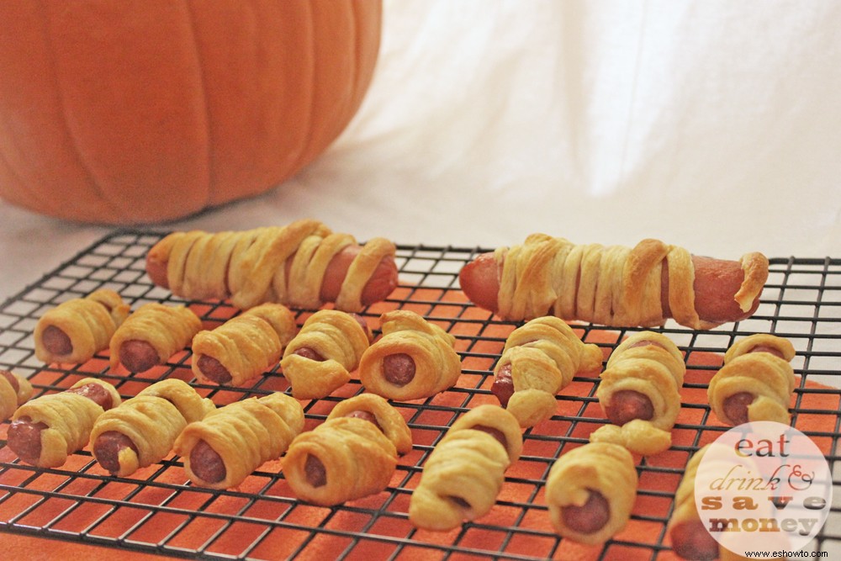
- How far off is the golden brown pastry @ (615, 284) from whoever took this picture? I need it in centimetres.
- 62.6 cm
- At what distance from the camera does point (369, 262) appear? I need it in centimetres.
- 66.4 cm
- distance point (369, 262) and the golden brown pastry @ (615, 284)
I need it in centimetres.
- 11.3 cm
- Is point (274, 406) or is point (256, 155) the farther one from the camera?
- point (256, 155)
